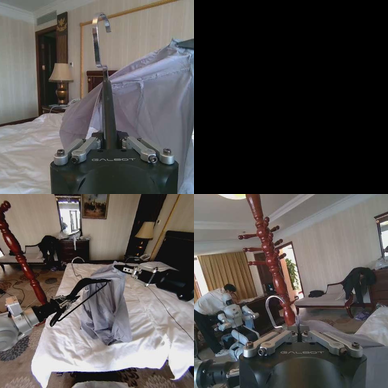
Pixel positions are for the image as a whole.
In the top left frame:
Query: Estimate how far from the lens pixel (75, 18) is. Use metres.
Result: 2.833
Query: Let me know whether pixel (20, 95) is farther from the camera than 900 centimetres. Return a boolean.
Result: False
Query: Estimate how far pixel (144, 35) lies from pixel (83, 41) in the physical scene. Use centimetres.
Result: 112.4
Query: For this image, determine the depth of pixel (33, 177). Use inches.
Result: 31.6
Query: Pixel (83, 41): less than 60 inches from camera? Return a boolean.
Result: False
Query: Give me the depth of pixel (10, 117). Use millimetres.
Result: 3545
